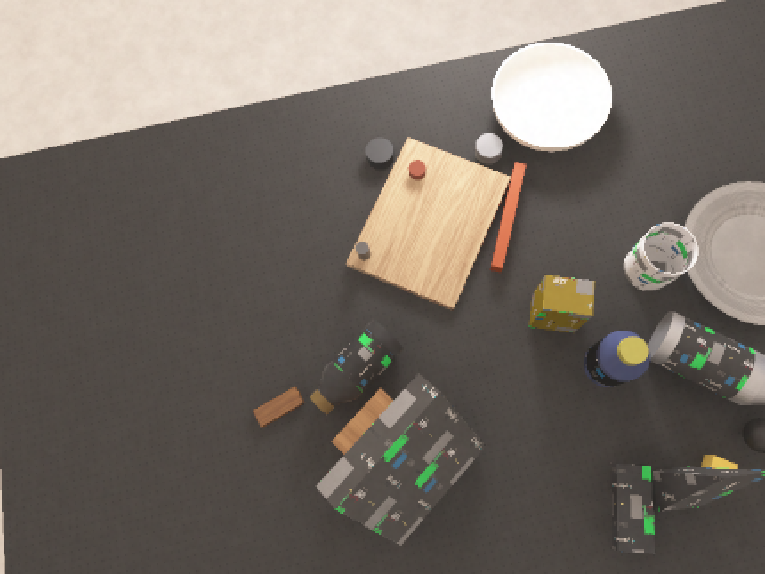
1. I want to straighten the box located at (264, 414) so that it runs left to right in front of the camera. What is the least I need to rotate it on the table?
approximately 29 deg
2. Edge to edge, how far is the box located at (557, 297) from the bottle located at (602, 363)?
approximately 1.1 inches
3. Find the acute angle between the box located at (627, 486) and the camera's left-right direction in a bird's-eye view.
approximately 86 deg
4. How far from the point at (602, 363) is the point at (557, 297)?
approximately 3.5 inches
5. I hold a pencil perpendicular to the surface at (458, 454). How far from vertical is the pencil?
approximately 63 deg
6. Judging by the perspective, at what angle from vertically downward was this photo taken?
approximately 15 deg
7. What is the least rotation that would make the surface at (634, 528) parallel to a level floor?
approximately 0 deg
